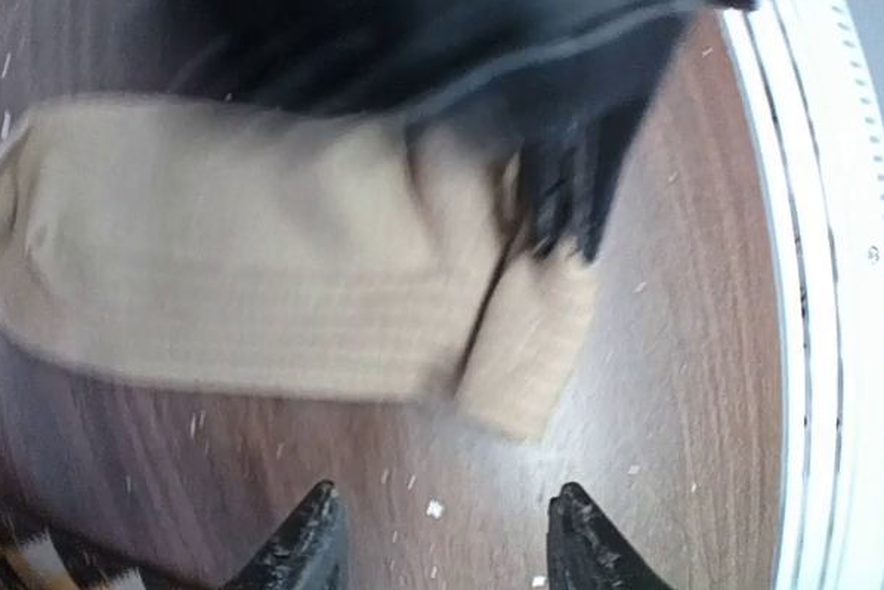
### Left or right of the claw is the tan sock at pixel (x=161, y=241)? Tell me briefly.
Left, I think.

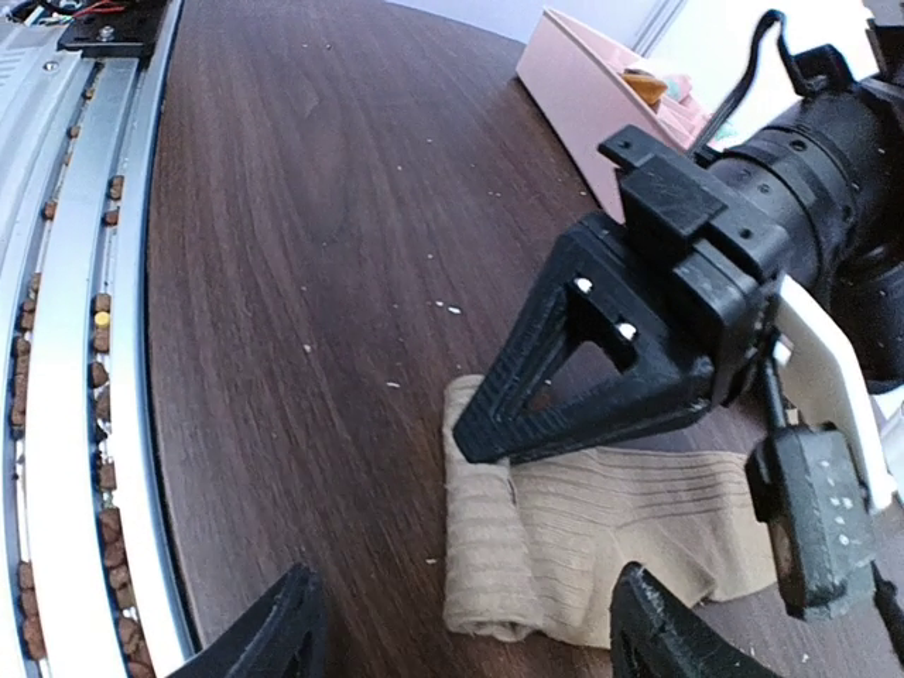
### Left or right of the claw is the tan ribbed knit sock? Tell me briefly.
Right, I think.

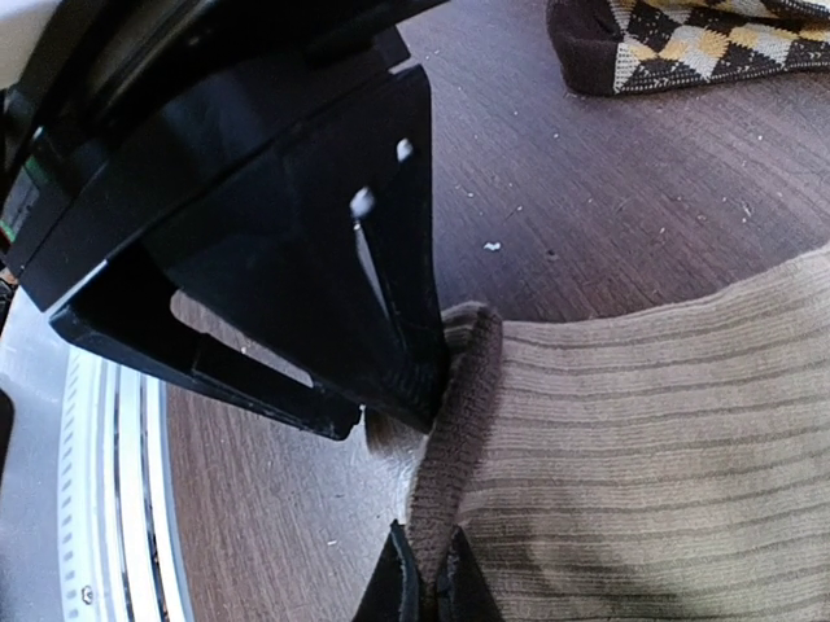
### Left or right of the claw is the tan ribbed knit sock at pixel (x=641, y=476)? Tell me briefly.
Right, I think.

